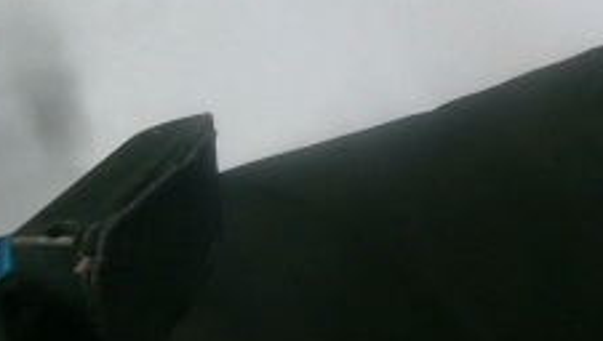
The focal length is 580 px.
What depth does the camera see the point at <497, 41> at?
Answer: 256 mm
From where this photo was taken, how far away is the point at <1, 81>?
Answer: 282 mm
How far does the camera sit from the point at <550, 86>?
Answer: 226 mm
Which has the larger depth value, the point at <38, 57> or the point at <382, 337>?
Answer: The point at <38, 57>
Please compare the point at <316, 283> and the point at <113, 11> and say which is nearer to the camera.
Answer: The point at <316, 283>
